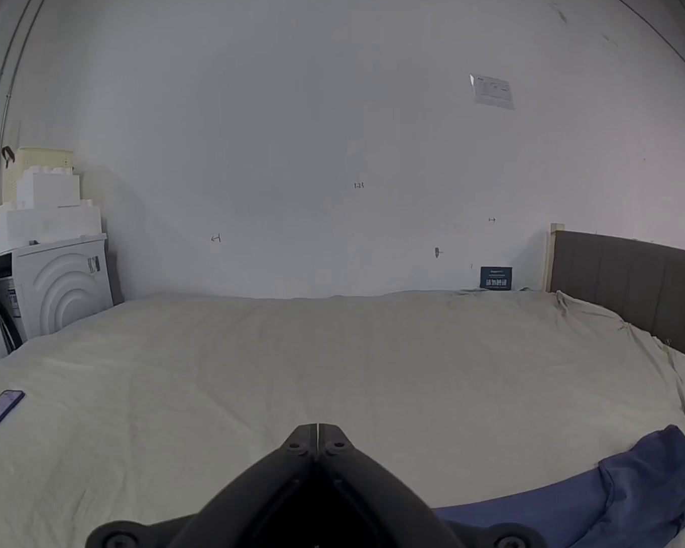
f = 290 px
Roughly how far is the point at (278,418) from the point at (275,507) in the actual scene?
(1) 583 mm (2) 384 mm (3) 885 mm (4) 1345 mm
(2) 384 mm
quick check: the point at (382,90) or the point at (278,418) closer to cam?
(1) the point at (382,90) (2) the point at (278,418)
(2) the point at (278,418)
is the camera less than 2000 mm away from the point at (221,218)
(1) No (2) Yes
(2) Yes
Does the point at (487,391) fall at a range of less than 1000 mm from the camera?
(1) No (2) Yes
(2) Yes
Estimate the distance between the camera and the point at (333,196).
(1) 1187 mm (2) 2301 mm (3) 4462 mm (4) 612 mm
(1) 1187 mm
